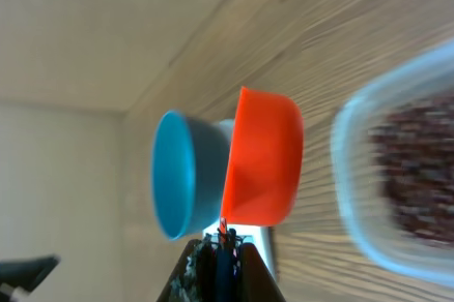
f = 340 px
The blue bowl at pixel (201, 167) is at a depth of 375 mm.
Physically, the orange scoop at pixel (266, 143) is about 55 mm in length.
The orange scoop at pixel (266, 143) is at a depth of 132 mm.
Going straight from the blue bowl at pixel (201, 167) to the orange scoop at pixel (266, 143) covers 250 mm.
